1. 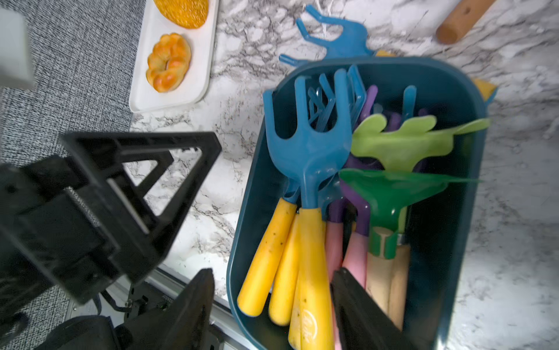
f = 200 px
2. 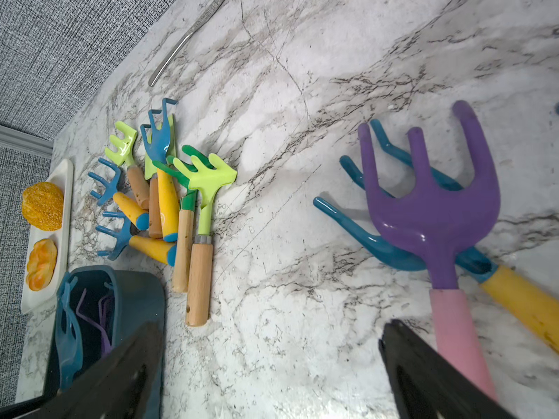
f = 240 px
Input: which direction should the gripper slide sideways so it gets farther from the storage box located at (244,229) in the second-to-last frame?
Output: Right
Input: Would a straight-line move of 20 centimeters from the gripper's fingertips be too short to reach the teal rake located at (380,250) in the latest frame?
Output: Nope
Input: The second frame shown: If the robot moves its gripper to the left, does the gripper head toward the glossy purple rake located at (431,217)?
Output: Nope
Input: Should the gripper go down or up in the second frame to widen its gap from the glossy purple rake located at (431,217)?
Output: Down
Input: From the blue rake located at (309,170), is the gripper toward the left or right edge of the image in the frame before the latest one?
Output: Left
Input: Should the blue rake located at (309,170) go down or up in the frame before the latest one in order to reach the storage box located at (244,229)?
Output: Down
